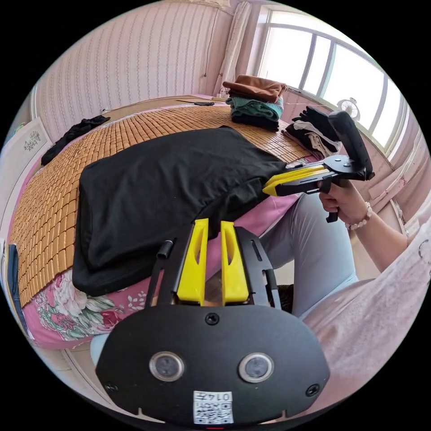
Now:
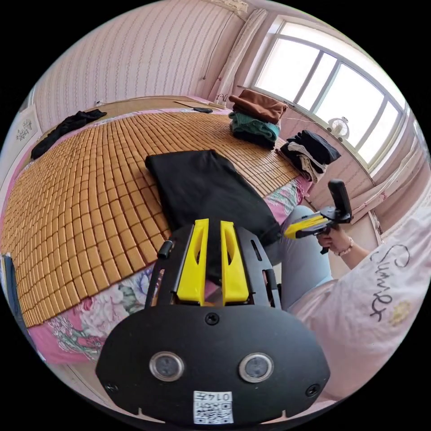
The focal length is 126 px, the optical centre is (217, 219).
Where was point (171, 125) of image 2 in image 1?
[167, 118]
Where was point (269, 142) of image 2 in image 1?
[272, 123]
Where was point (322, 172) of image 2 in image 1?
[335, 150]
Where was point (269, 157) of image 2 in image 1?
[273, 137]
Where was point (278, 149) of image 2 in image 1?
[284, 130]
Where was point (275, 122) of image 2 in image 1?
[274, 101]
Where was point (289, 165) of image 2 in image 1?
[298, 146]
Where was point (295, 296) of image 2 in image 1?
[310, 299]
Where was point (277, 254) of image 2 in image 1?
[288, 247]
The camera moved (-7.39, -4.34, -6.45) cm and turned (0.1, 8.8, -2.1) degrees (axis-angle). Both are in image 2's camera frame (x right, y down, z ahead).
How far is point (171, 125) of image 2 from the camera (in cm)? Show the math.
Same point in image 1: (167, 118)
Lens distortion: too large to triangulate
Depth by eye ≈ 50.9 cm
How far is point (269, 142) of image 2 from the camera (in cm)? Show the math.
Same point in image 1: (272, 123)
Lens distortion: too large to triangulate
Depth by eye ≈ 58.7 cm
